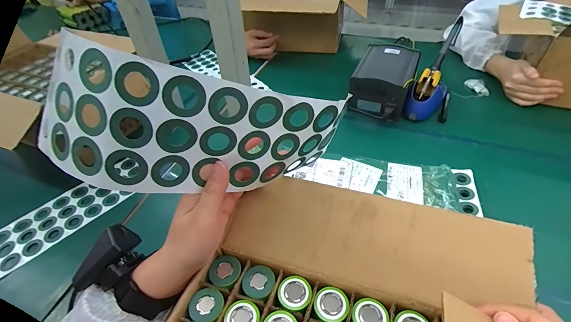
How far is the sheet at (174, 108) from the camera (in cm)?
27.4
